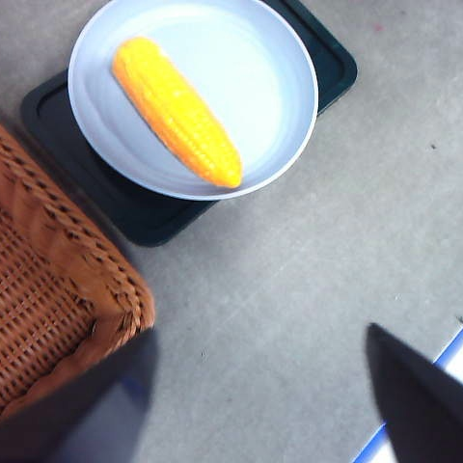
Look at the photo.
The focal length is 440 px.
Question: Is the gripper's right side, from the camera's view, the side facing the corn at <162, 95>?
Answer: no

Question: If the camera image were accidentally flipped horizontally once, which side of the gripper would the corn at <162, 95> be on, left or right?
Answer: right

